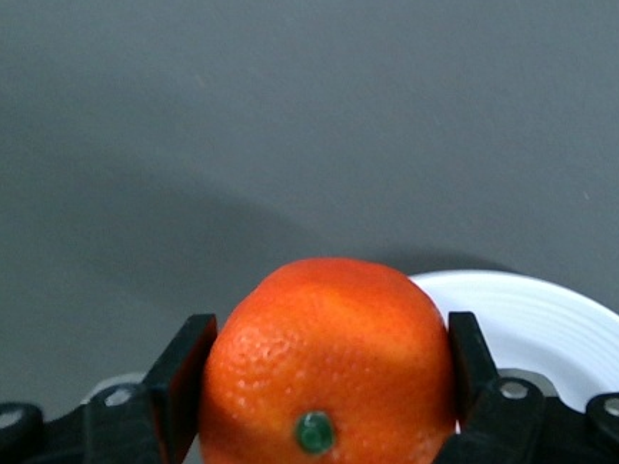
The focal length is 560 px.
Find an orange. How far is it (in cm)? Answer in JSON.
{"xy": [328, 377], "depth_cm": 11.9}
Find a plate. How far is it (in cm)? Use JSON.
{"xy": [546, 330], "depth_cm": 24.3}
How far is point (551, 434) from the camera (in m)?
0.105
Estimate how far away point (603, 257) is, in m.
0.267
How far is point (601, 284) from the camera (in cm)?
26.9
